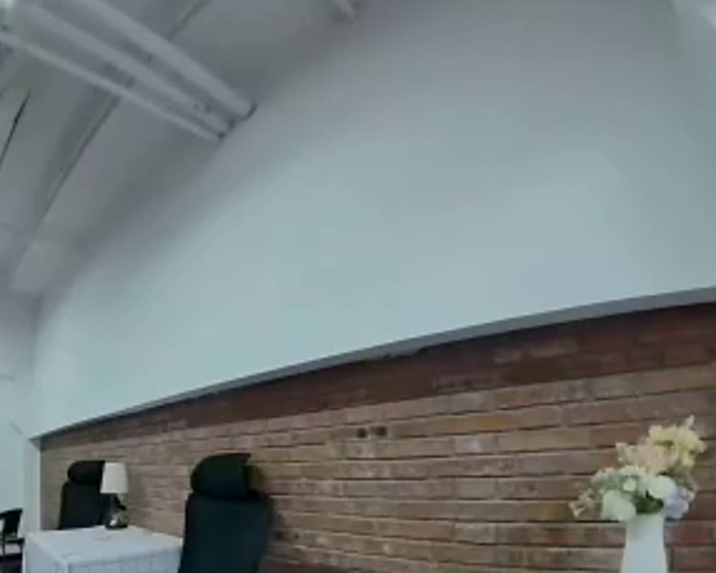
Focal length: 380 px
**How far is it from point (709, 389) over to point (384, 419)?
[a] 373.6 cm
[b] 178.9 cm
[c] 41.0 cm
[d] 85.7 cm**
d

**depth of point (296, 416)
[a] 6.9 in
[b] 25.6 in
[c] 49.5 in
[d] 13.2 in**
c

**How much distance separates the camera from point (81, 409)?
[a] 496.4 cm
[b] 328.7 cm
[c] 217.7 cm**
c

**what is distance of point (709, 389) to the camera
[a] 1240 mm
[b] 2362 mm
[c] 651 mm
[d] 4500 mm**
c

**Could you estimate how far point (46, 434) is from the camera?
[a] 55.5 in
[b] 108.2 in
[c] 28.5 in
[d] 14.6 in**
b

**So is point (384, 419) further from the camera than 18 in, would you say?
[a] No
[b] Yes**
b

